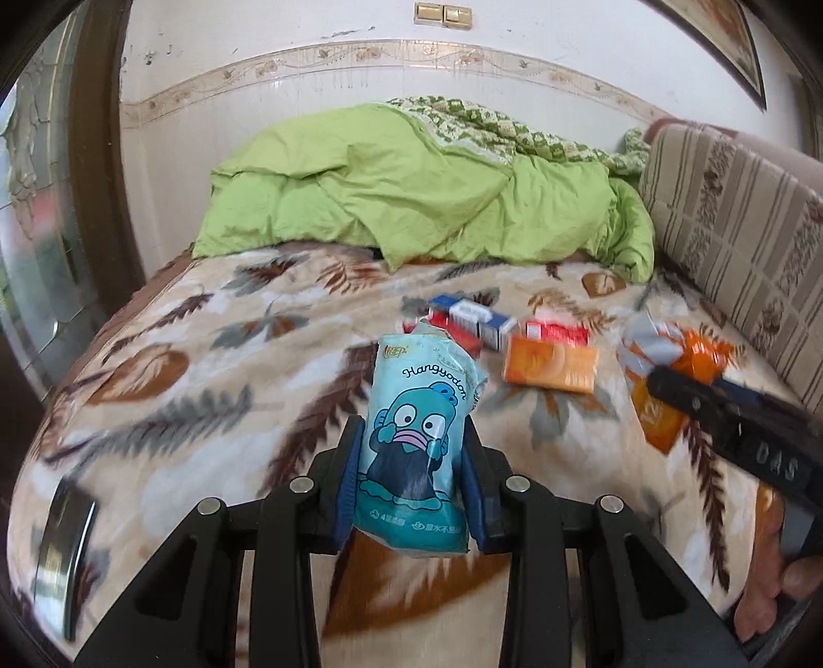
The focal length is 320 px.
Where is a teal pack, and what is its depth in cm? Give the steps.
Pixel: (427, 386)
Endpoints: (364, 432), (462, 443)
Size in pixels = √((462 − 364)² + (443 − 432)²) = 99 px
Actual size ≈ 3.2 cm
Depth = focal length × actual size / size in pixels = 320 × 3.2 / 99 = 10.3 cm
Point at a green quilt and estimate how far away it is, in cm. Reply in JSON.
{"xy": [412, 177], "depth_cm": 52.0}
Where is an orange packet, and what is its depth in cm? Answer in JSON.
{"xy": [533, 363], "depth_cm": 29.3}
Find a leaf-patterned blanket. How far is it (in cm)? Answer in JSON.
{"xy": [241, 372], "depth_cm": 29.5}
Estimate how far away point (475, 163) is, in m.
0.571
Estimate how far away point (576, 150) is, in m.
0.640
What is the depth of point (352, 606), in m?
0.133
